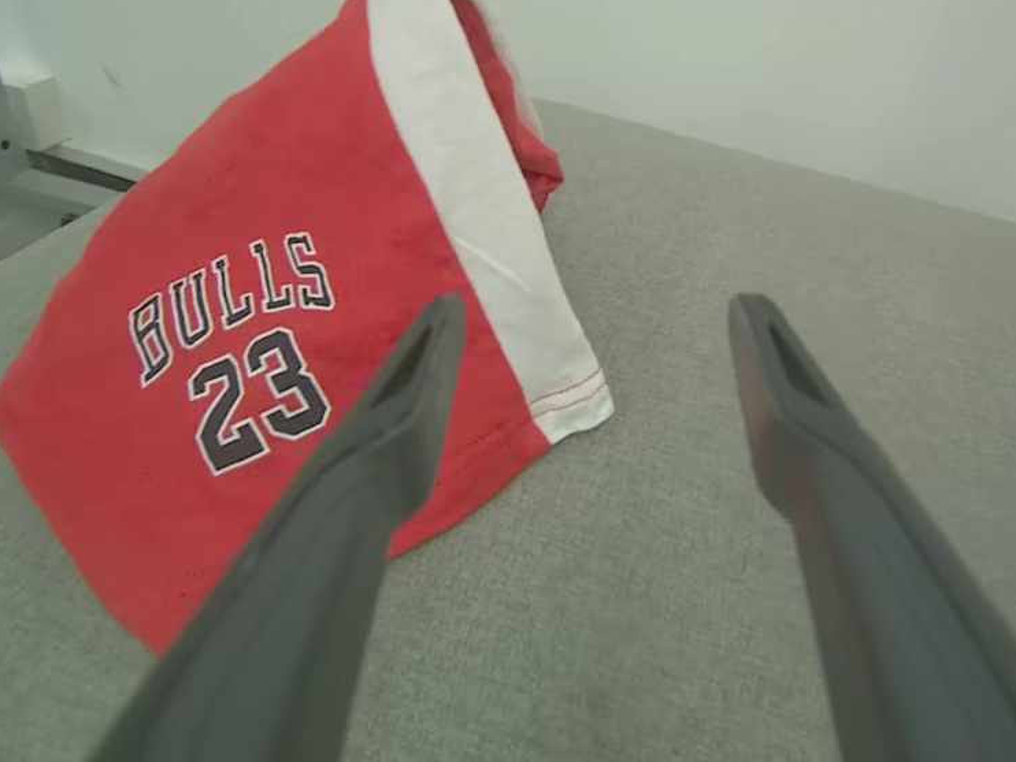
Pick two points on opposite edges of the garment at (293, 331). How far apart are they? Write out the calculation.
Actual size ≈ 21.8 cm
Edge pixels: (41, 508), (552, 151)
Size in pixels = √((552 − 41)² + (508 − 151)²) = 623 px
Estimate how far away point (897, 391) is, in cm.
26.4
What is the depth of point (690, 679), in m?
0.175
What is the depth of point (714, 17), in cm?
58.1
